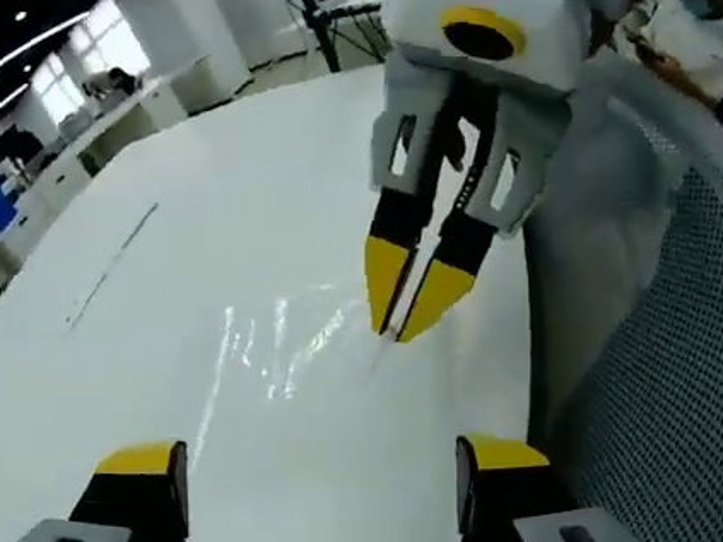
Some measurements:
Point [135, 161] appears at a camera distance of 33.6 in.
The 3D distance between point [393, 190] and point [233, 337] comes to 9.0 in.
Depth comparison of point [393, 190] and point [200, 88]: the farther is point [200, 88].
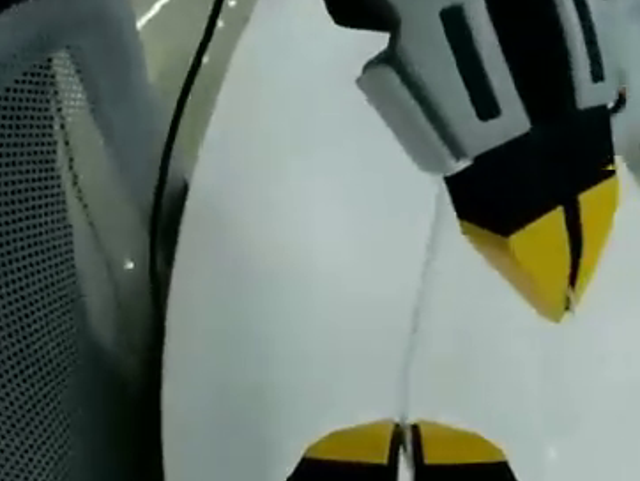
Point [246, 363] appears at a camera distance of 8.1 in.
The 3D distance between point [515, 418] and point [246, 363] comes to 8.0 in.
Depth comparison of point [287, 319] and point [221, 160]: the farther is point [221, 160].
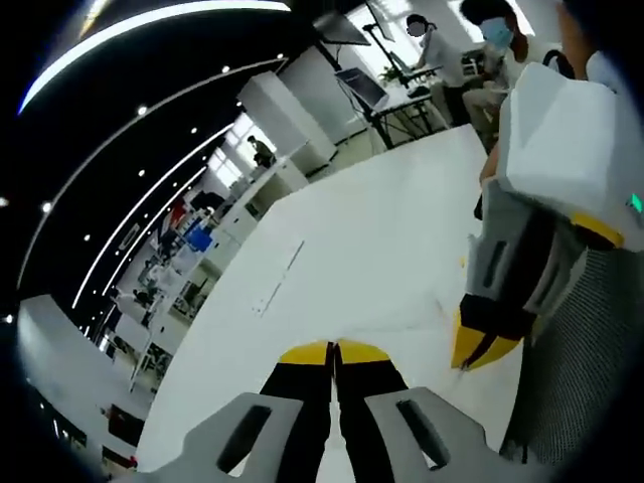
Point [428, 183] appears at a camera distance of 19.0 in.
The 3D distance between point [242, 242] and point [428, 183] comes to 93.3 in.
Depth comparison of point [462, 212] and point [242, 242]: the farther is point [242, 242].
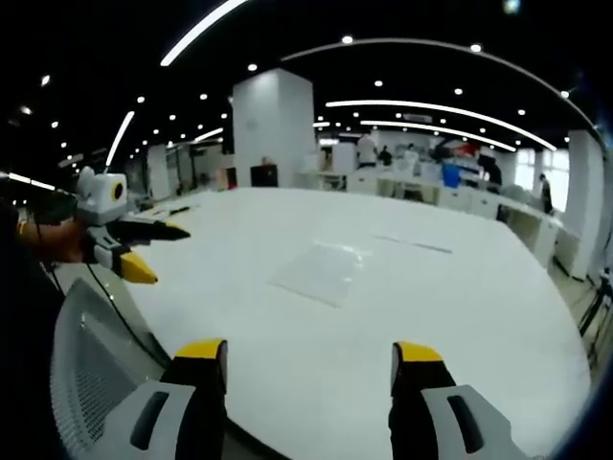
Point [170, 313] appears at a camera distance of 11.7 in.
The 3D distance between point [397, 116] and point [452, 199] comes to 165.9 in.
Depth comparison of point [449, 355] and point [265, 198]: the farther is point [265, 198].
